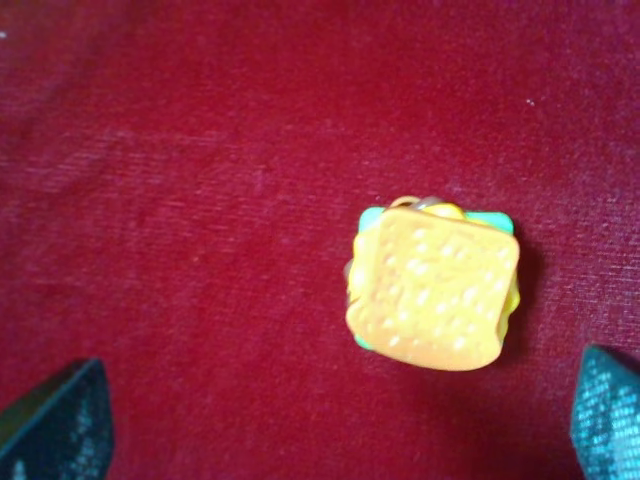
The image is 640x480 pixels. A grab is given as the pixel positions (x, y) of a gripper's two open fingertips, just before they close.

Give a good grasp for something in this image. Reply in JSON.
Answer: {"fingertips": [[319, 290], [545, 257]]}

